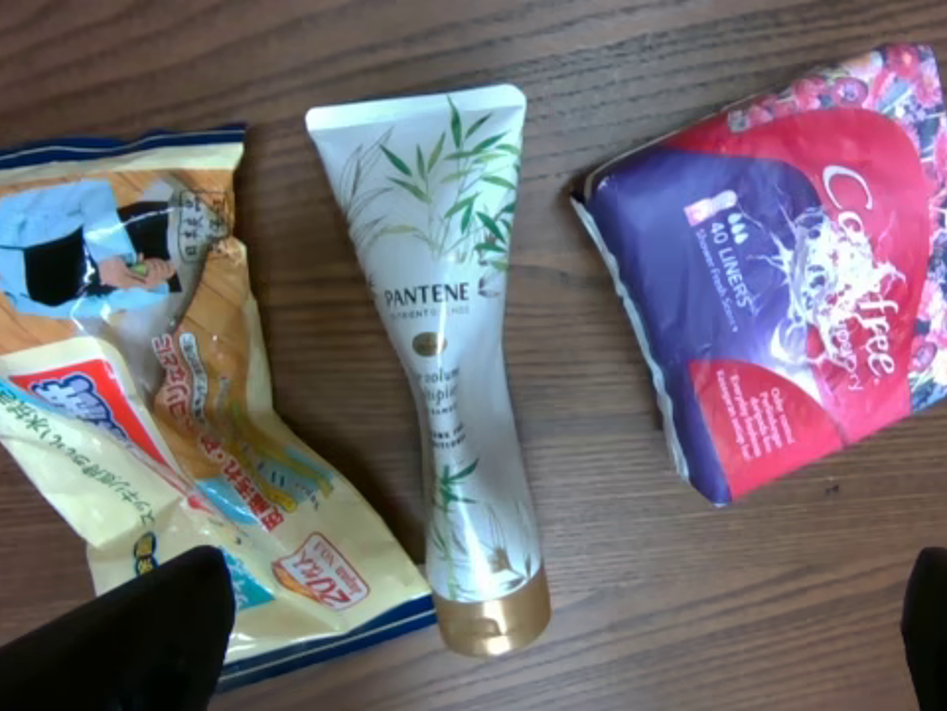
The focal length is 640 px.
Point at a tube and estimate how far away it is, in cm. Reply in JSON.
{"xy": [421, 151], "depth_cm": 21.8}
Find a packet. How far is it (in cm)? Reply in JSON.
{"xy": [776, 220], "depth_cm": 20.6}
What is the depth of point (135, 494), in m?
0.253
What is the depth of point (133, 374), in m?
0.197
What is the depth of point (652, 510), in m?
0.301
